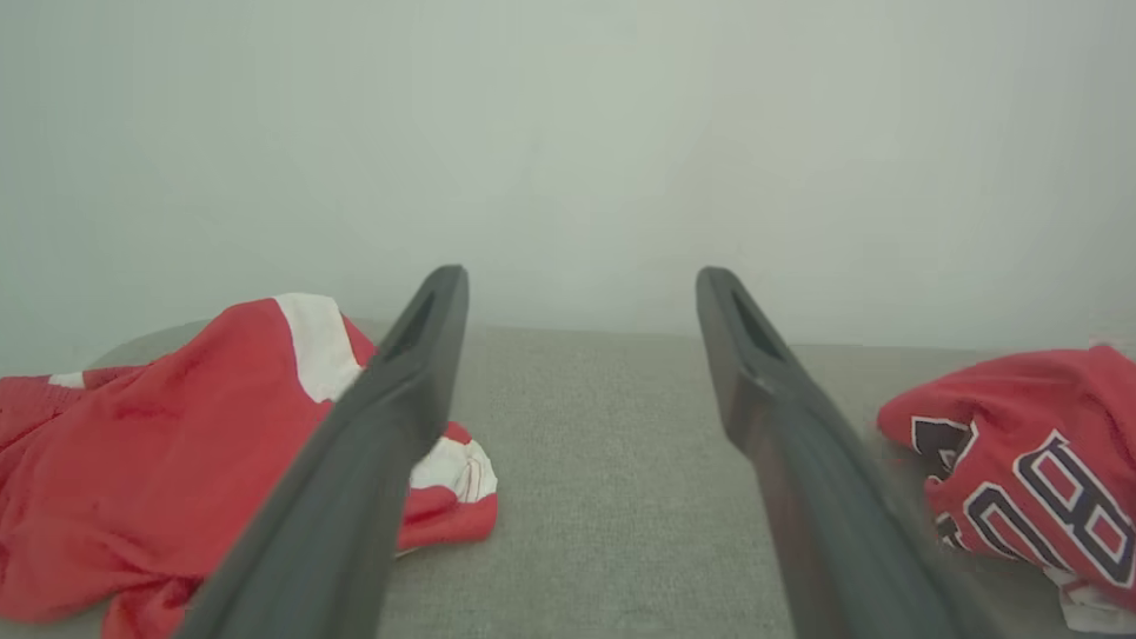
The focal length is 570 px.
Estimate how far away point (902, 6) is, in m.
0.547
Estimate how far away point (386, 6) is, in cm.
52.6
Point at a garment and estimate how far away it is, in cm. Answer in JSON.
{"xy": [98, 503], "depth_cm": 24.1}
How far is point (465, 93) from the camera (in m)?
0.556
